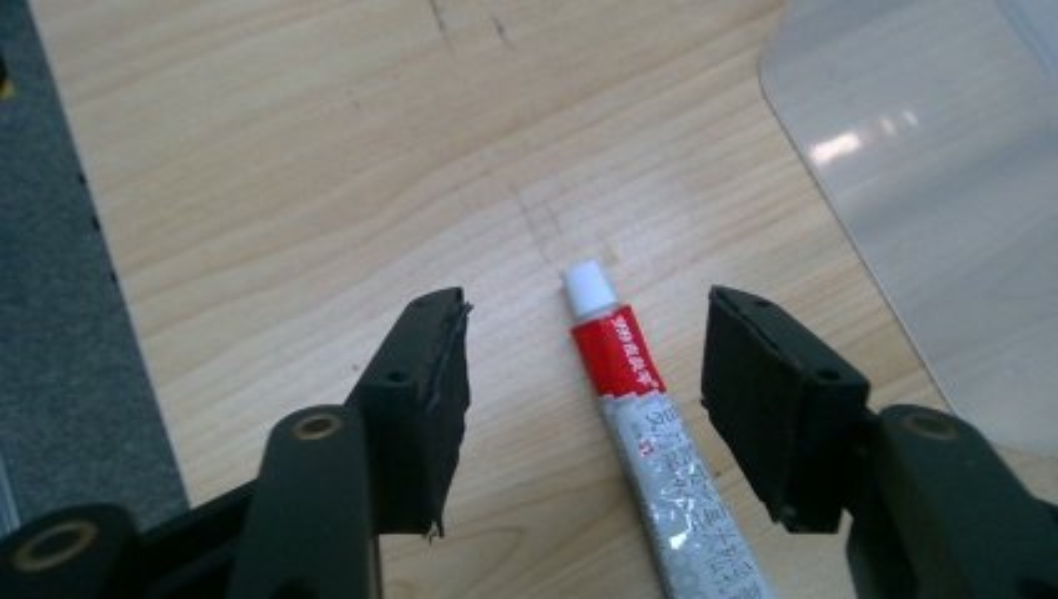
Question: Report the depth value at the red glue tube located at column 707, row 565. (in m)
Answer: 0.157 metres from the camera.

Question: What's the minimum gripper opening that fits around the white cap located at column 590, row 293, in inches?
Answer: 0.6 inches wide.

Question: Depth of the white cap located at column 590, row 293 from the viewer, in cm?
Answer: That's 17.6 centimetres.

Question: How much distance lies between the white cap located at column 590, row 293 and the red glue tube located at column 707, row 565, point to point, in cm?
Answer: Close to 8.8 centimetres.

